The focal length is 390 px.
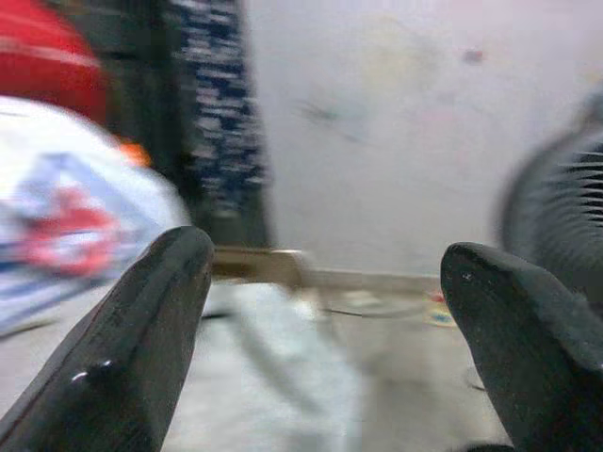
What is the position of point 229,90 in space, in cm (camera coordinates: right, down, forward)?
(-21.8, -38.9, 109.3)

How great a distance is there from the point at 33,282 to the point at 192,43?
2.622 ft

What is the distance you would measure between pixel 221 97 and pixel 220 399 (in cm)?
96.7

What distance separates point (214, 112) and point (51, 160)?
737 mm

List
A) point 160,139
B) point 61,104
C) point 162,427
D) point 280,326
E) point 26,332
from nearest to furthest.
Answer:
point 162,427 < point 26,332 < point 280,326 < point 61,104 < point 160,139

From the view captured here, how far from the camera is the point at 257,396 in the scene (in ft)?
0.757

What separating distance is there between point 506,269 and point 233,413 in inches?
7.50

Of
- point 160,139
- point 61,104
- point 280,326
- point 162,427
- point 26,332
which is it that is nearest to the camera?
point 162,427

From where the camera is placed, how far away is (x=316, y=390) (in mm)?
270

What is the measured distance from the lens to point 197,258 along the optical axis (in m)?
0.088

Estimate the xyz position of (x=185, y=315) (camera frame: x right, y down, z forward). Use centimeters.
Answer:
(-2.5, 1.9, 7.9)

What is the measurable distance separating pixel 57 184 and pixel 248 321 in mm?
186

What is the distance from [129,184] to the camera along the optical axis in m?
0.372

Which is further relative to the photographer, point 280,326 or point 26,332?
point 280,326

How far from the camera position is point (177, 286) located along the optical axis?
74 mm

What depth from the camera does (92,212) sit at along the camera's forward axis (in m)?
0.312

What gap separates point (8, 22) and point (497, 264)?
47.1 centimetres

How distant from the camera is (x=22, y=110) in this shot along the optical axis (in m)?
0.344

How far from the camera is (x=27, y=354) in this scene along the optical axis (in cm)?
20.3

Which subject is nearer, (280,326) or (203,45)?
(280,326)

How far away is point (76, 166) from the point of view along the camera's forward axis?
326mm

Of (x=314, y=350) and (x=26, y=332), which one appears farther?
(x=314, y=350)

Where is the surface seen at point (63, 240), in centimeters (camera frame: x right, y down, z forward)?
(-17.8, 1.1, 27.8)
